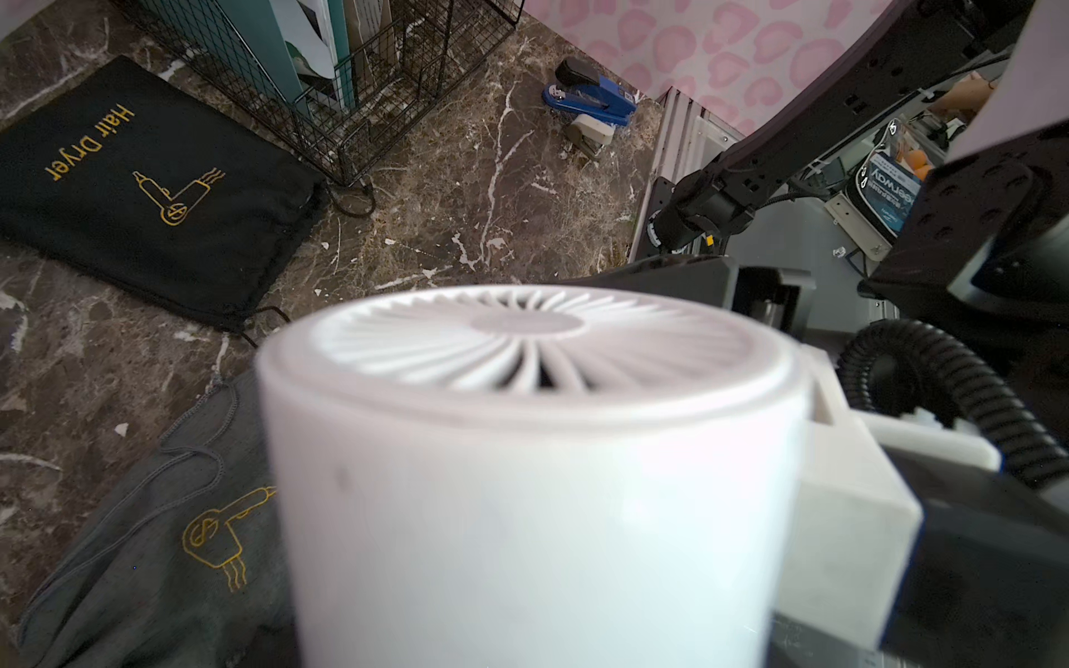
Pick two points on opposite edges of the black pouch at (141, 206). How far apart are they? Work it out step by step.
True size ≈ 19.5 cm
Opposite edges: (100, 277), (202, 103)
Size in the image = √((202 - 100)² + (277 - 103)²) = 202 px
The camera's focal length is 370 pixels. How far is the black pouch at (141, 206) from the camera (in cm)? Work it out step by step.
Depth = focal length × true size / size in the image = 370 × 19.5 / 202 = 35.7 cm
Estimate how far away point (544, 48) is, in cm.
61.9
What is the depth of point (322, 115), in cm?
45.5
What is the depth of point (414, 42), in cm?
53.2
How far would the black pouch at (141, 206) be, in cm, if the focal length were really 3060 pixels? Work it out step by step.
Depth = focal length × true size / size in the image = 3060 × 19.5 / 202 = 295.4 cm
